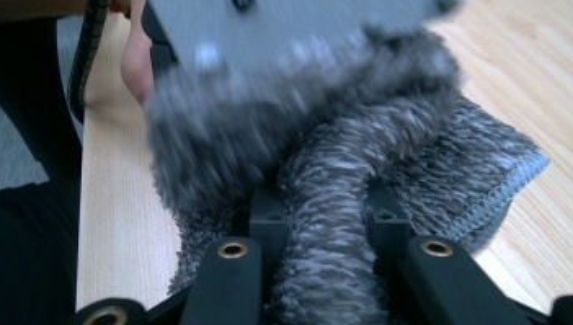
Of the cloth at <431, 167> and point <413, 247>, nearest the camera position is point <413, 247>.
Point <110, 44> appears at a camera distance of 33.0cm.
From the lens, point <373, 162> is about 8.7cm away.
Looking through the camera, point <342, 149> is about 8.6cm away.
